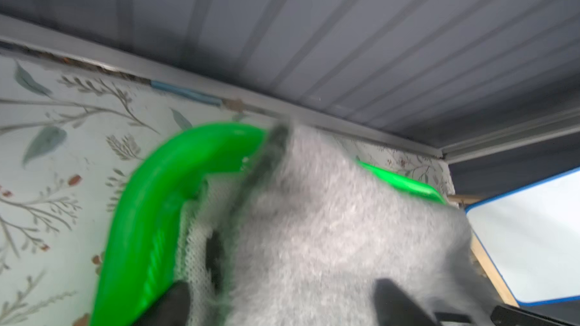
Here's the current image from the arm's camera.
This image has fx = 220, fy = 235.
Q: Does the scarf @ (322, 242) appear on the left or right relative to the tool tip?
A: Right
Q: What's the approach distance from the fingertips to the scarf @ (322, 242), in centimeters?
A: 4.6 cm
